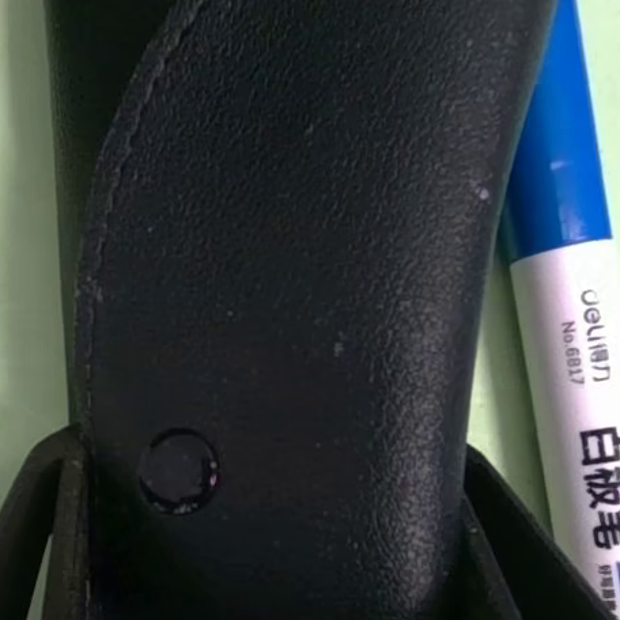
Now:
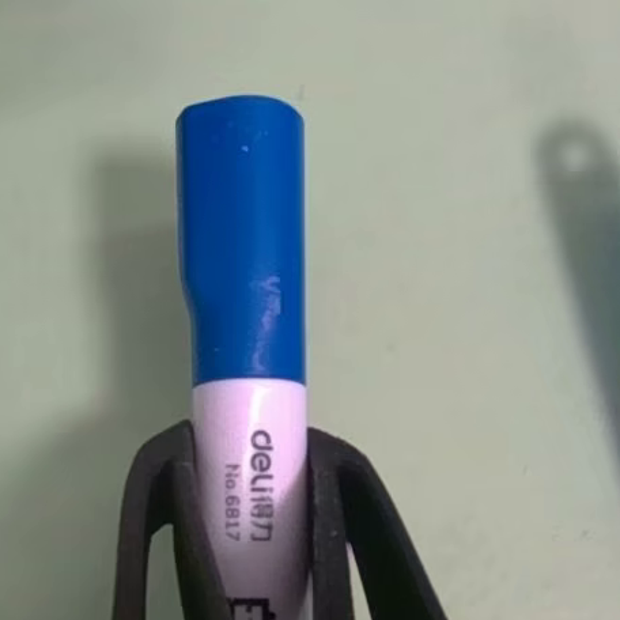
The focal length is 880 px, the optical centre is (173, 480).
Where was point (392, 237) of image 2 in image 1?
hidden
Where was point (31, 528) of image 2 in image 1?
hidden
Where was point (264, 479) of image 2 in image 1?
moved
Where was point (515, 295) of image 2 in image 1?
out of view
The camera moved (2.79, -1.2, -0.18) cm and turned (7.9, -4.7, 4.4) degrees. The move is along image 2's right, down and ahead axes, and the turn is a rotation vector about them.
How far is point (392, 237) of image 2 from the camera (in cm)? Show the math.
Same point in image 1: hidden, so can't triangulate
Depth ≈ 15.1 cm
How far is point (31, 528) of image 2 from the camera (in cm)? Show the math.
Same point in image 1: hidden, so can't triangulate
Depth ≈ 14.4 cm
